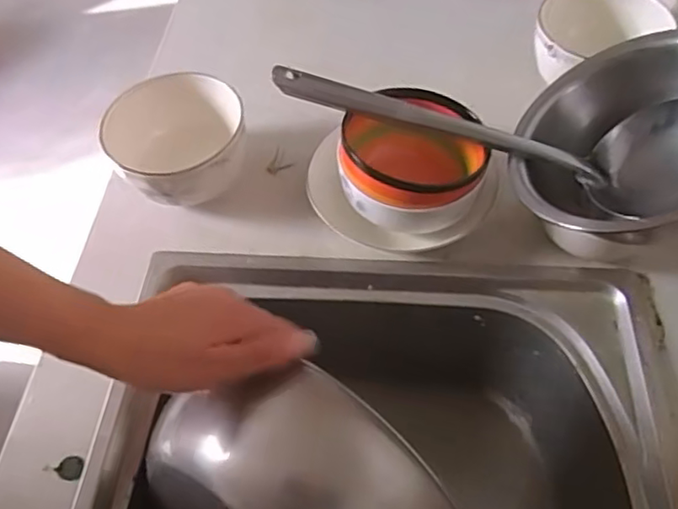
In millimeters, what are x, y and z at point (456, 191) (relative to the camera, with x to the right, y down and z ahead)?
(96, -51, 499)

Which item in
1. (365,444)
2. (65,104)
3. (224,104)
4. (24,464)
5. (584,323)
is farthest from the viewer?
(65,104)

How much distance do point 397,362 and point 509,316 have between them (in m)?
0.142

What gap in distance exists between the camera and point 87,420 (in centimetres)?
47.6

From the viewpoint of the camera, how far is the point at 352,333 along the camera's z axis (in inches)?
23.39

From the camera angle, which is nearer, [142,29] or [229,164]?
[229,164]

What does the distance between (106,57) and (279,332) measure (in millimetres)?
2007

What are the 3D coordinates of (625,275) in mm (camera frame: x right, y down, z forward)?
(244, 18, 523)

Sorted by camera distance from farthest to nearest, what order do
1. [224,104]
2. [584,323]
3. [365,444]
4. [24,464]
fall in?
[224,104] > [584,323] > [24,464] > [365,444]

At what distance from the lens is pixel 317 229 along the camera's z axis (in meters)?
0.572

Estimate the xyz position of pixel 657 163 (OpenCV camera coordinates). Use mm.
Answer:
(250, -72, 481)

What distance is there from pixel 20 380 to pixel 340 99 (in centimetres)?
110.2

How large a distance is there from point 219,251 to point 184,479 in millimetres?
222

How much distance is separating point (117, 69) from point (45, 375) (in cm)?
181.2

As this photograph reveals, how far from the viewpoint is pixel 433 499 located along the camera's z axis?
374 mm

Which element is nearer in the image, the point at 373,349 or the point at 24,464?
the point at 24,464

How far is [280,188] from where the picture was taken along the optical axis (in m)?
0.604

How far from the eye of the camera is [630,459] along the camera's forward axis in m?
0.450

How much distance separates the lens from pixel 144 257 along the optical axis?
56.4 cm

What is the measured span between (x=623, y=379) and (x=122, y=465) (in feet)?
1.284

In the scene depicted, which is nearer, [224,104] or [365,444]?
[365,444]

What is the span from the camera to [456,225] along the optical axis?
52.7 cm

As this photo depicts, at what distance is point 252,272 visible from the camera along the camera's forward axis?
54.2cm
